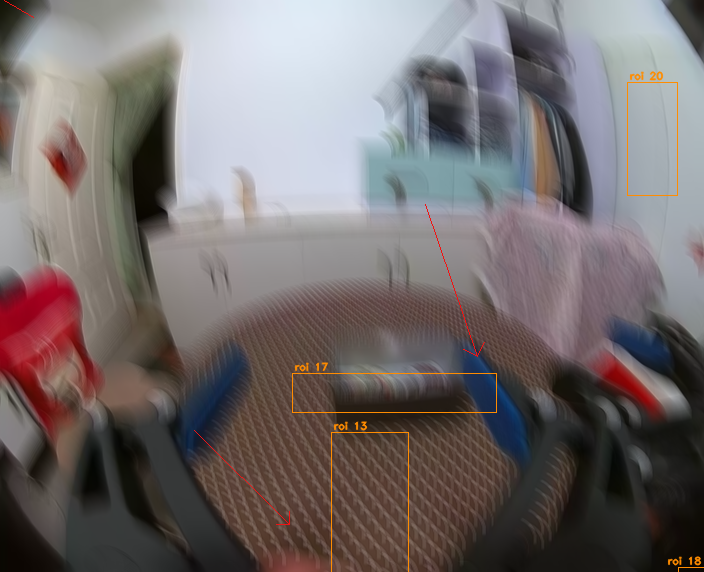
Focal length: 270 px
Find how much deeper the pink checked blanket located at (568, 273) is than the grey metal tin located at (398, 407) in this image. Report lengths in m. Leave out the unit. 0.409
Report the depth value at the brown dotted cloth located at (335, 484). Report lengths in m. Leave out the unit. 0.192
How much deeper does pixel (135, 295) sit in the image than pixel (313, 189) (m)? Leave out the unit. 0.380
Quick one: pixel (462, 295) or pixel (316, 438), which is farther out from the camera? pixel (462, 295)
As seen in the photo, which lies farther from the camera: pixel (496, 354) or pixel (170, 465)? pixel (496, 354)
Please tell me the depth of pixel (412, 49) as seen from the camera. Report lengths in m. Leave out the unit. 1.149
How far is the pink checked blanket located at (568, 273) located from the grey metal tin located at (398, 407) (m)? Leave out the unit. 0.752
